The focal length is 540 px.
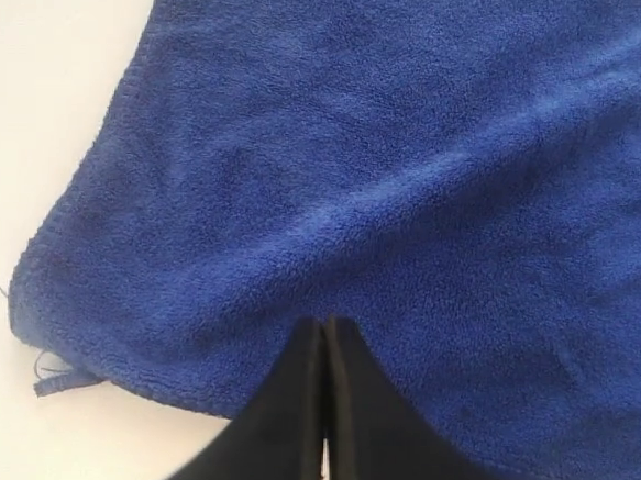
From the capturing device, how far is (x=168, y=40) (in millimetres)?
199

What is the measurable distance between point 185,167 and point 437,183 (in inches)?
3.53

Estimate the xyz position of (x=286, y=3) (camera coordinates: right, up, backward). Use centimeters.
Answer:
(-1.3, 9.0, -20.2)

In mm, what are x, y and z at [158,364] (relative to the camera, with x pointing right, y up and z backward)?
(-51, -39, -175)

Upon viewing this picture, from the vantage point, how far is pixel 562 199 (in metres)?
0.205

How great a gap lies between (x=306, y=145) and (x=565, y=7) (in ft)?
0.396

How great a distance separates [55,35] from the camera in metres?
0.204

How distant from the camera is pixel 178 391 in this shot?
0.563ft

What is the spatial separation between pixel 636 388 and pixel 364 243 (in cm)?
10.9

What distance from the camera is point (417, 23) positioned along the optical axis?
0.209 metres

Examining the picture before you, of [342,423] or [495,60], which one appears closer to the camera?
[342,423]

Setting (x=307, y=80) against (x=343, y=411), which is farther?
(x=307, y=80)

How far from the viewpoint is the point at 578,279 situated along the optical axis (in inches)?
7.87

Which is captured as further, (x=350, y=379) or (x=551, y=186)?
(x=551, y=186)

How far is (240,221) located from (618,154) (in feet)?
0.483

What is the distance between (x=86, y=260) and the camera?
182 millimetres

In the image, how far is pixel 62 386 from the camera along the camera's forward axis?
18.3 cm

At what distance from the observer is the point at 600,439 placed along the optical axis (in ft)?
0.635

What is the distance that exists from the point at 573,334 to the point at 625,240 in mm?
41

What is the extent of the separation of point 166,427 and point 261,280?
0.060 m

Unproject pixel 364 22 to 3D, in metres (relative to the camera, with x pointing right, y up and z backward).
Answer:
(0.017, 0.084, -0.206)
